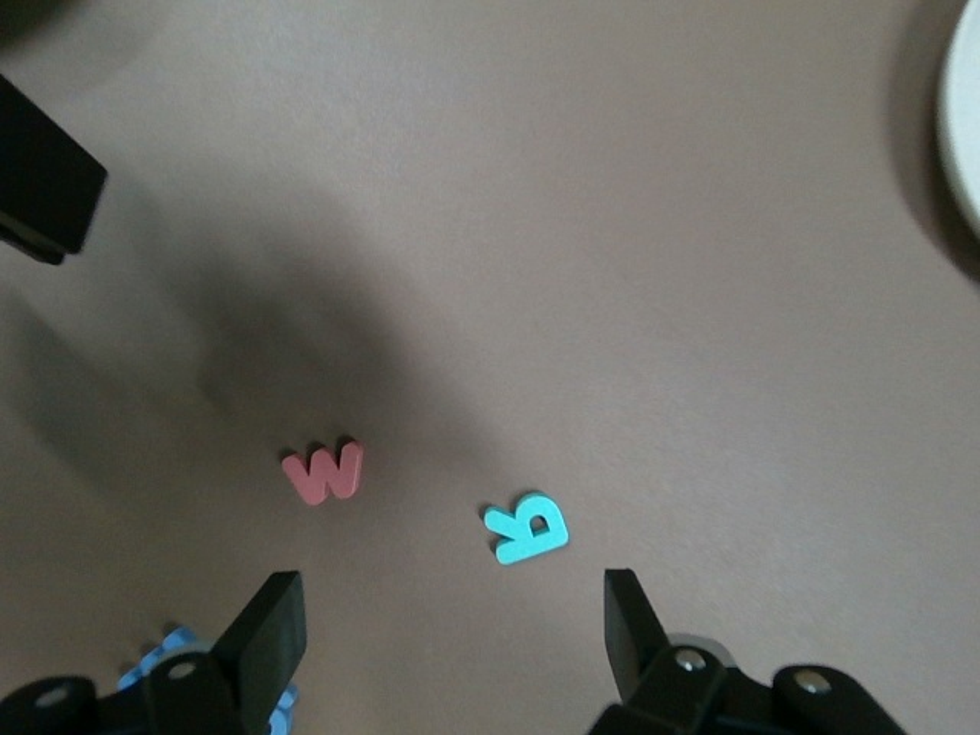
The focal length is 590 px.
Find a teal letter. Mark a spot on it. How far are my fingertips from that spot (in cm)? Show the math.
Where the fingertips would meet: pixel (454, 585), depth ≈ 16.4 cm
Teal letter: pixel (525, 529), depth ≈ 27.0 cm
Ahead = object depth - fingertip depth = 27.0 - 16.4 = 10.6 cm
Right of the fingertips ≈ 2.6 cm
Down from the fingertips ≈ 1.3 cm
Straight-line distance = sqrt(ahead^2 + right^2 + down^2) = sqrt(10.6^2 + 2.6^2 + 1.3^2) = 11.0 cm
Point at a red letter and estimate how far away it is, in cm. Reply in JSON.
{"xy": [323, 469], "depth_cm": 27.1}
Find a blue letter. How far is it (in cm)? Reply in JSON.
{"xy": [167, 642], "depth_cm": 26.8}
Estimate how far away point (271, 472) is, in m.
0.277
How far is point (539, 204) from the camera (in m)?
0.279
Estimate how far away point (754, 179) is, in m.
0.280
